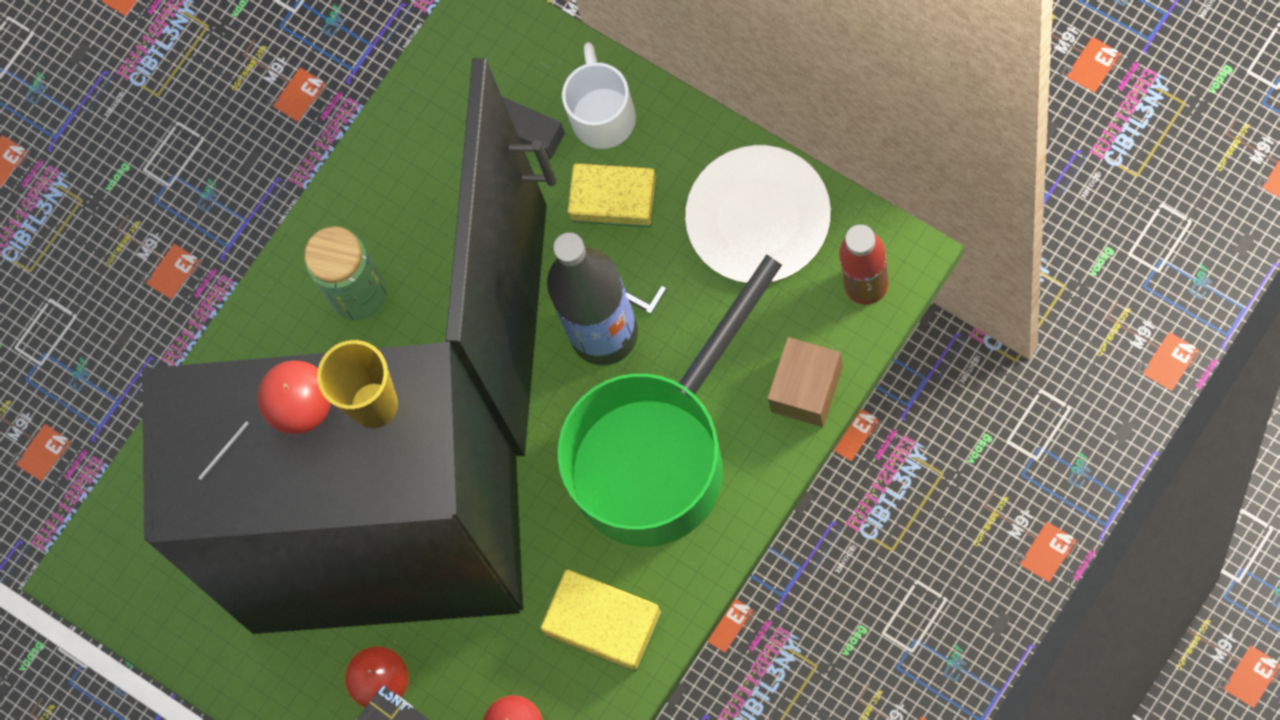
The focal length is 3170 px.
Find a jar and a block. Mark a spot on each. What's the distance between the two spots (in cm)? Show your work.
Jar: at (345, 273), depth ~ 338.3 cm
Block: at (805, 382), depth ~ 338.8 cm
Difference across the image ~ 50.5 cm
Depth difference = 338.8 - 338.3 = 0.5 cm
Straight-line distance = sqrt(difference across the image**2 + depth difference**2) = sqrt(50.5**2 + 0.5**2) = 50.5 cm
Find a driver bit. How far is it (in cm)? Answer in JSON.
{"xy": [223, 450], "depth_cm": 302.4}
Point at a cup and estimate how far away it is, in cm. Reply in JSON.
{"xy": [358, 383], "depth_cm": 301.4}
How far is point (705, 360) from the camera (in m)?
3.360
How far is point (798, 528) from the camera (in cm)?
424.6
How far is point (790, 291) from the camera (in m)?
3.477
